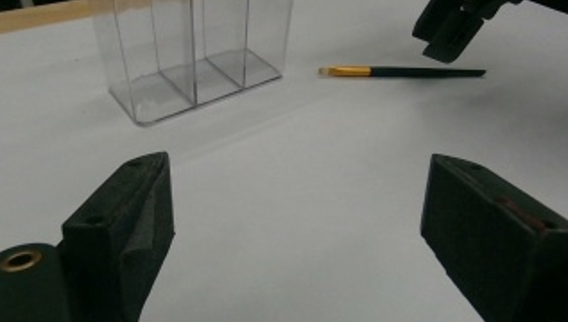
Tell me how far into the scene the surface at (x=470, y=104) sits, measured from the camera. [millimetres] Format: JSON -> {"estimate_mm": 322}
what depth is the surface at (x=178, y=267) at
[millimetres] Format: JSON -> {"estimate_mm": 183}
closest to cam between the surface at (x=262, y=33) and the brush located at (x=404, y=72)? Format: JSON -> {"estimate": "surface at (x=262, y=33)"}
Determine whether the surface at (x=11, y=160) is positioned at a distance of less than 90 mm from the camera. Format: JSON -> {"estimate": false}
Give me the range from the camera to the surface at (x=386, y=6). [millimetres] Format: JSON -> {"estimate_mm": 458}
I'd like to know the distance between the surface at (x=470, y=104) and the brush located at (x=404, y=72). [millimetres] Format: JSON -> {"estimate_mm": 59}
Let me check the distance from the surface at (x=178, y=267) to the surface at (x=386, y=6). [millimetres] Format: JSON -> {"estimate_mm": 397}
